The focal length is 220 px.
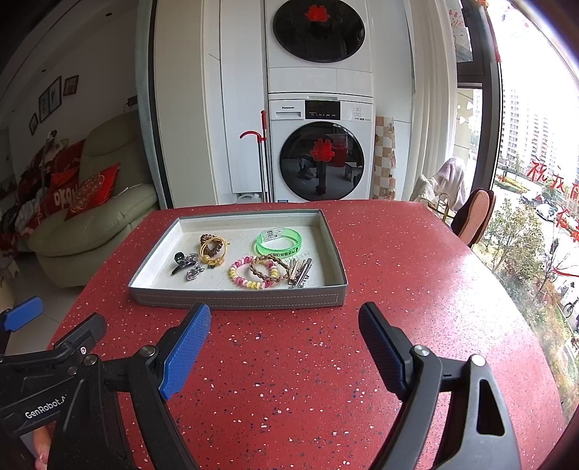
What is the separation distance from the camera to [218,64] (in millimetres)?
887

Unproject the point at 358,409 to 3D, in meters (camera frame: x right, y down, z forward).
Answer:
(0.069, 0.149, 0.156)

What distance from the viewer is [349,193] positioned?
51.76 inches

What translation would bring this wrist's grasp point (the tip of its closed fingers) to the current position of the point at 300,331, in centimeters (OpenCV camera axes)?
(1.8, 6.0, 11.0)

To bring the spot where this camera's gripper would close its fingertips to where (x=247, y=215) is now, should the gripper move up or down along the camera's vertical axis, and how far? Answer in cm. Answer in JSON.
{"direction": "up", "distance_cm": 9.7}

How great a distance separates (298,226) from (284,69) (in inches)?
40.78

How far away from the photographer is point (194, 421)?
0.484ft

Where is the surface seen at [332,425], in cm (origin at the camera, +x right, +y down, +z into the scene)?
(4.3, 15.8, 14.6)

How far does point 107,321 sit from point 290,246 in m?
0.33

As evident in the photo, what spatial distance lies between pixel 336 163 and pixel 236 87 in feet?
2.42

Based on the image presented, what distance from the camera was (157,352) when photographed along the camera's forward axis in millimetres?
67

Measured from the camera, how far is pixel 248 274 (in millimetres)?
320

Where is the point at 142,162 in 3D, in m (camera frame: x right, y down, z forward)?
(-0.912, -0.544, 1.156)

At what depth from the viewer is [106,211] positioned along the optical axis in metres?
0.79

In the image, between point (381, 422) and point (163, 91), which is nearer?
point (381, 422)

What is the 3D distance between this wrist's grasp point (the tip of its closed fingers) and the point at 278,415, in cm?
11.9

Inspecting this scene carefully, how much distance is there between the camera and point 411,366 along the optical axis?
60mm

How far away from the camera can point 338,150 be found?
1.17 m

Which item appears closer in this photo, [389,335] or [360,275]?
[389,335]

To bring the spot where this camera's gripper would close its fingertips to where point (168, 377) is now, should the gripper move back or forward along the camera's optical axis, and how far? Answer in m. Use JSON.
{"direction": "back", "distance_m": 0.070}

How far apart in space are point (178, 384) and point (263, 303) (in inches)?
7.65

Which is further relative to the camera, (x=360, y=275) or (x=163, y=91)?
(x=163, y=91)

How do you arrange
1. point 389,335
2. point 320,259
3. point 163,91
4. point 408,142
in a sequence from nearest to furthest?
point 389,335
point 320,259
point 163,91
point 408,142

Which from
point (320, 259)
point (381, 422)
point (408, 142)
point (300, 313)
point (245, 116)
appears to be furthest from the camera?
point (408, 142)

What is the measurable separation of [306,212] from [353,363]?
0.29 metres

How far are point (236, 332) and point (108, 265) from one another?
33.2 centimetres

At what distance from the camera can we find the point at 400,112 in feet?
3.72
